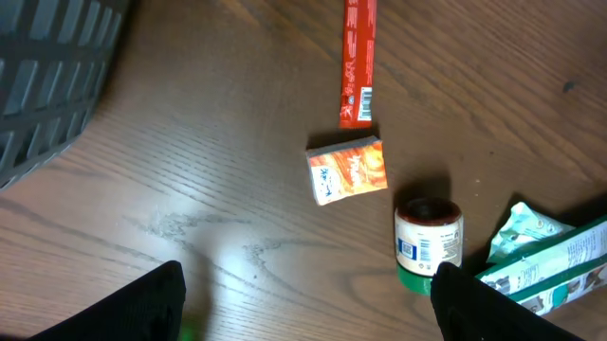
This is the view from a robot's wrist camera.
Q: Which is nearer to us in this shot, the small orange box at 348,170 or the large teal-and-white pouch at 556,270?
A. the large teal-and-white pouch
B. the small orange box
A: B.
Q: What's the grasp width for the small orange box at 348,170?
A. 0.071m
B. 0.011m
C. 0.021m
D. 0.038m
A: A.
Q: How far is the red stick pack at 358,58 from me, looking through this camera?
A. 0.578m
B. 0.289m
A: B.
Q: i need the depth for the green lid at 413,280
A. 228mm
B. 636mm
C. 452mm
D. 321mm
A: D.
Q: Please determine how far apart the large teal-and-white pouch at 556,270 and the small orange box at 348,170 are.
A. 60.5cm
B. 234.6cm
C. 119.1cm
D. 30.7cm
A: D.
